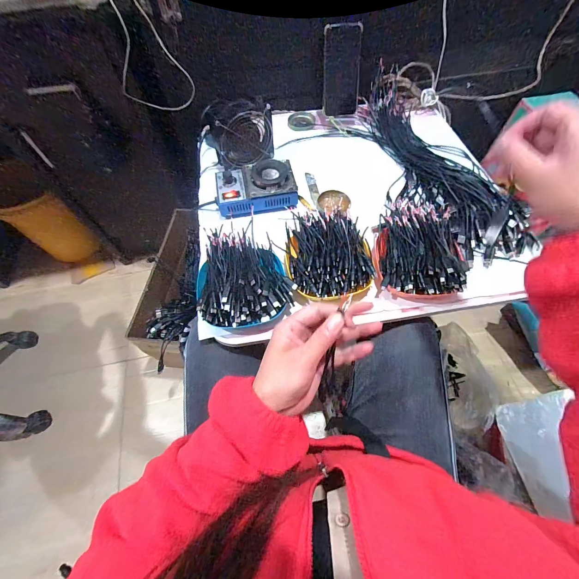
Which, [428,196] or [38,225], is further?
[38,225]

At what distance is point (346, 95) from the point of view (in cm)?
68.5

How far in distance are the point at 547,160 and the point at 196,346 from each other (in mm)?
467

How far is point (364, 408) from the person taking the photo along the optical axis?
0.486 metres

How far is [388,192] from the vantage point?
584mm

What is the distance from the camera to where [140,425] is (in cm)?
88.2

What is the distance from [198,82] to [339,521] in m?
0.792

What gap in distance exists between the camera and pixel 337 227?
490mm

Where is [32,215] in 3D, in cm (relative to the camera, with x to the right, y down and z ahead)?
(-85.4, -24.6, 97.5)

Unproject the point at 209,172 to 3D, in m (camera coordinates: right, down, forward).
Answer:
(-0.172, -0.252, 0.634)

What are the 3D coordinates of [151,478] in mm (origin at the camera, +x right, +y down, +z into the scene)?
(-139, 189, 294)

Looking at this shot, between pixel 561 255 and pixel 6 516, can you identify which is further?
pixel 6 516

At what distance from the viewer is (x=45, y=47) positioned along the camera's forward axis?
554 millimetres

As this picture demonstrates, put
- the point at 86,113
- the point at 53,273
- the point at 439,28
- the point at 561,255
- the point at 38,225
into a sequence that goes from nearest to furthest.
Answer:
the point at 561,255, the point at 439,28, the point at 86,113, the point at 38,225, the point at 53,273

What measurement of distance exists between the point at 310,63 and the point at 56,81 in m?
0.550

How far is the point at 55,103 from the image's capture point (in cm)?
66.3

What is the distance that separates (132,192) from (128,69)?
1.378 feet

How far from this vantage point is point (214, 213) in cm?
58.1

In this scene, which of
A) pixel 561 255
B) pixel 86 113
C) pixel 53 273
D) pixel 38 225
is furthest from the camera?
pixel 53 273

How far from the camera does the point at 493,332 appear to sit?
96.2 centimetres

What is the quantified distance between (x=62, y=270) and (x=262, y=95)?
993 mm

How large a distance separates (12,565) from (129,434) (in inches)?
17.27

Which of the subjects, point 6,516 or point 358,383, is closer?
point 358,383
